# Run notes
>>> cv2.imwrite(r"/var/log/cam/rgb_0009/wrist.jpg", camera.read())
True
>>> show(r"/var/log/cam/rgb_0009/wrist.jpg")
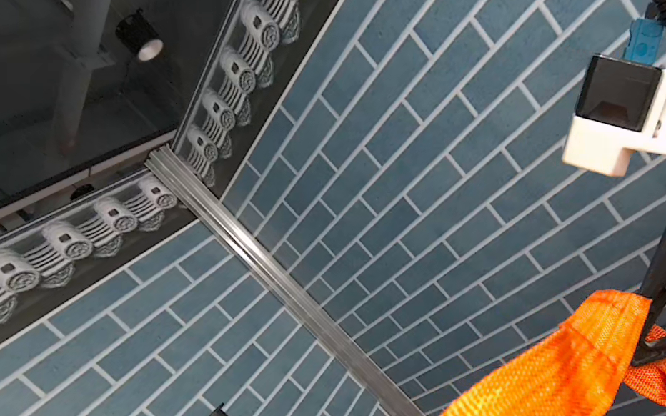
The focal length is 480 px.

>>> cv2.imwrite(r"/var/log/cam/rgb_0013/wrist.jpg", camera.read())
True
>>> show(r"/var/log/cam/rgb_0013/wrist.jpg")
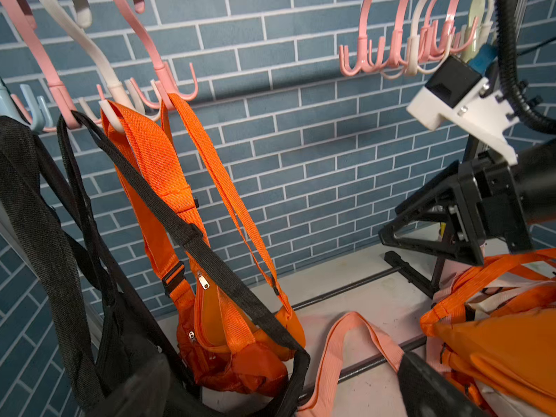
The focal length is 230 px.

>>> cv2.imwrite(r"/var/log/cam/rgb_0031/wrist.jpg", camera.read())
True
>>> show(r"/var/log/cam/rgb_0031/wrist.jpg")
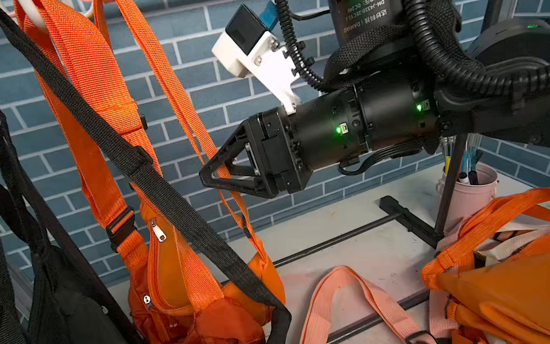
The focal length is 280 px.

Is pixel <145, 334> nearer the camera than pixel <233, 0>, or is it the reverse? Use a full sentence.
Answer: Of pixel <145, 334> and pixel <233, 0>, the lower depth value goes to pixel <145, 334>.
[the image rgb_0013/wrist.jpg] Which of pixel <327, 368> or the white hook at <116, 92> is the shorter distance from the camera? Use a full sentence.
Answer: Out of pixel <327, 368> and the white hook at <116, 92>, closest to the camera is the white hook at <116, 92>.
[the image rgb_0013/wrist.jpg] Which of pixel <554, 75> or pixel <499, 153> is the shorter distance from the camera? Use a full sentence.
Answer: Measured from the camera, the closer of pixel <554, 75> and pixel <499, 153> is pixel <499, 153>.
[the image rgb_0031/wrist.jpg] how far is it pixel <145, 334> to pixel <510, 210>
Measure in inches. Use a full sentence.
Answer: The actual distance between pixel <145, 334> and pixel <510, 210> is close to 27 inches.
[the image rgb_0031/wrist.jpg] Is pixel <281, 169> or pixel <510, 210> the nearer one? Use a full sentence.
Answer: In the comparison between pixel <281, 169> and pixel <510, 210>, the closer to the camera is pixel <281, 169>.
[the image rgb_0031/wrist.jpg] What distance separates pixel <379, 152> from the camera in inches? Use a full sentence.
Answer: Along the camera's viewing axis, pixel <379, 152> is 9 inches out.
